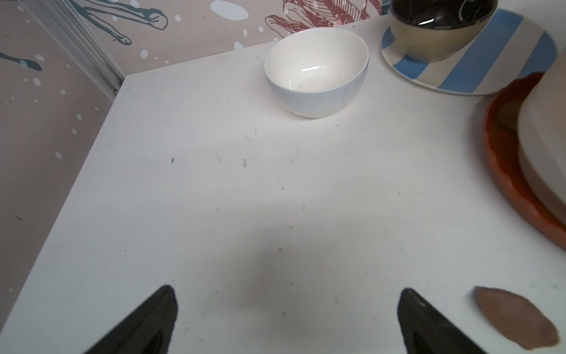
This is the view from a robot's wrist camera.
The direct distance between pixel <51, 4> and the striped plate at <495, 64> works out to 0.65 metres.
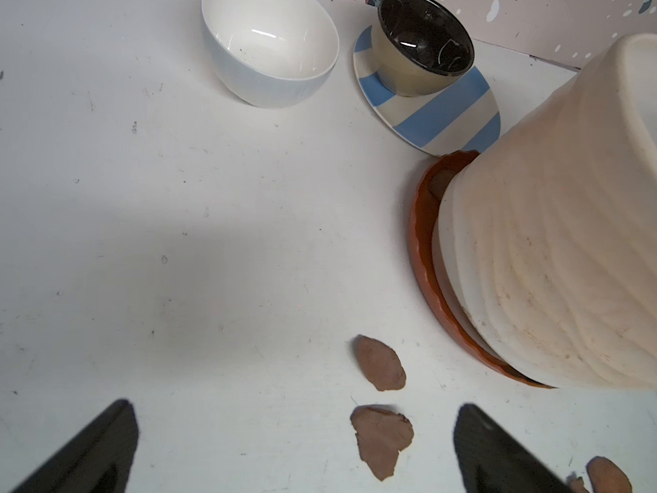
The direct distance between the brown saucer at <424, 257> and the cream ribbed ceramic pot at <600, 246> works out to 0.13 metres.
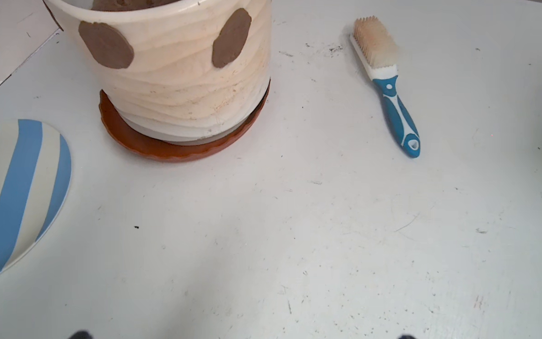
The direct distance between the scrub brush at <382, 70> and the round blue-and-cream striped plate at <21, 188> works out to 0.45 metres.
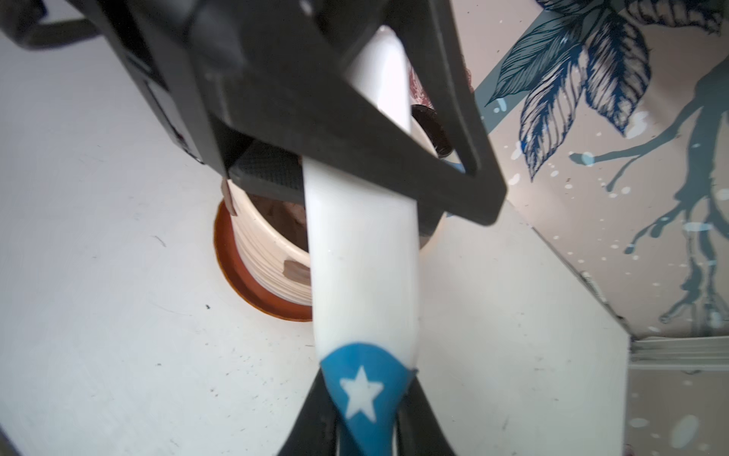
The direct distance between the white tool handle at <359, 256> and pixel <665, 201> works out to 0.68 metres.
